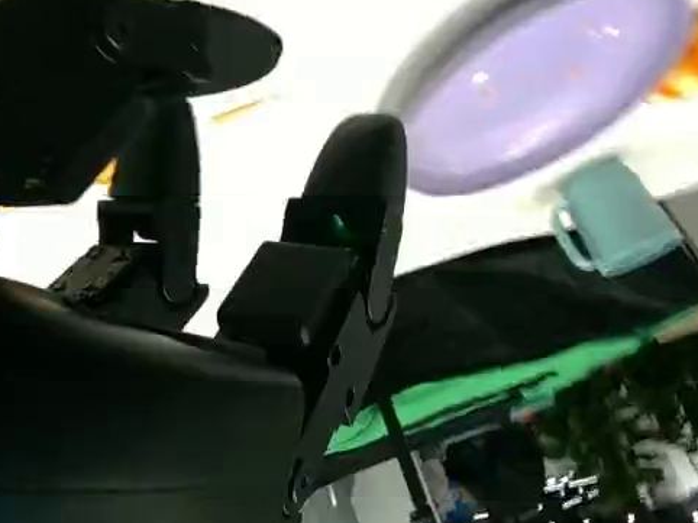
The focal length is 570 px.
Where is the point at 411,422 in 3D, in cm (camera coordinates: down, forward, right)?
(30.0, 107.3, 11.6)

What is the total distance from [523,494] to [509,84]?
324.8 centimetres

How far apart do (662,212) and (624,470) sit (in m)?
3.967

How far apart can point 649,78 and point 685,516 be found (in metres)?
5.366

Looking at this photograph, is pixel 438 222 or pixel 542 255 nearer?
pixel 438 222

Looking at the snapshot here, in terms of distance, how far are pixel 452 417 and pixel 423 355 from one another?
413mm

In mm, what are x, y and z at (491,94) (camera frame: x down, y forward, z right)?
(-110, 376, 93)

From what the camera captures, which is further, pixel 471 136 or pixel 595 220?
pixel 595 220

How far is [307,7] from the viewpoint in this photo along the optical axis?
25.2 centimetres

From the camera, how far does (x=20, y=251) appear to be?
33.6 cm

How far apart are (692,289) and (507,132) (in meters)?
0.895

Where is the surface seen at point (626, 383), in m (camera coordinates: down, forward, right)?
(0.786, 3.771, 1.786)

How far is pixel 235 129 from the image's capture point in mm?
311

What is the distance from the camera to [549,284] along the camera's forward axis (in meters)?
1.082

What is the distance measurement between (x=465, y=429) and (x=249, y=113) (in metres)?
1.296

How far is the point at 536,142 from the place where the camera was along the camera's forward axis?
44.4 cm

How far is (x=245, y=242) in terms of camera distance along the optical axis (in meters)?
0.438

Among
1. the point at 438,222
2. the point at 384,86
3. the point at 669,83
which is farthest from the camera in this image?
the point at 438,222

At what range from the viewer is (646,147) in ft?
1.886

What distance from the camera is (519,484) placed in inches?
125.99

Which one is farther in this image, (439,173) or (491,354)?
(491,354)

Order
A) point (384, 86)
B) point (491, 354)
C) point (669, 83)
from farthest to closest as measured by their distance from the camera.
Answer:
point (491, 354), point (669, 83), point (384, 86)

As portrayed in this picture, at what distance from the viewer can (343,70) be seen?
30.0 cm
